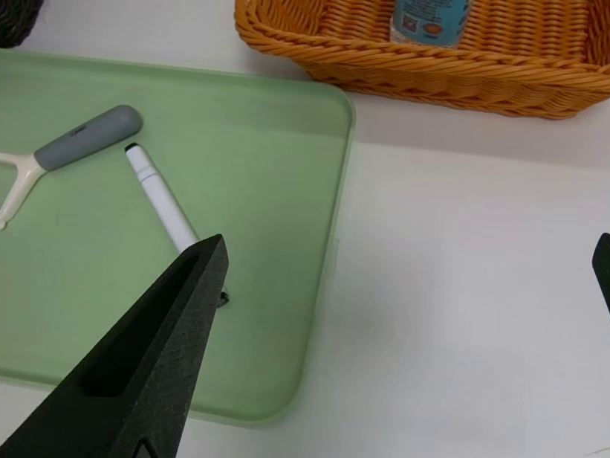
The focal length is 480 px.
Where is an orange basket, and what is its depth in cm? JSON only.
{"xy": [503, 79], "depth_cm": 31.1}
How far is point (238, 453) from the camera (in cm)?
31.8
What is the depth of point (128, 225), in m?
0.372
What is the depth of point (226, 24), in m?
0.434
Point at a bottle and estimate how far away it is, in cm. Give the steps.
Location: (427, 23)
Edges: (391, 23), (464, 23)
Size in pixels = 464 − 391 = 73 px
Physical size ≈ 5.6 cm
Distance from the camera = focal length × physical size ÷ size in pixels = 480 × 5.6 ÷ 73 = 36.8 cm
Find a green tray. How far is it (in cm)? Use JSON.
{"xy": [4, 313], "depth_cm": 35.4}
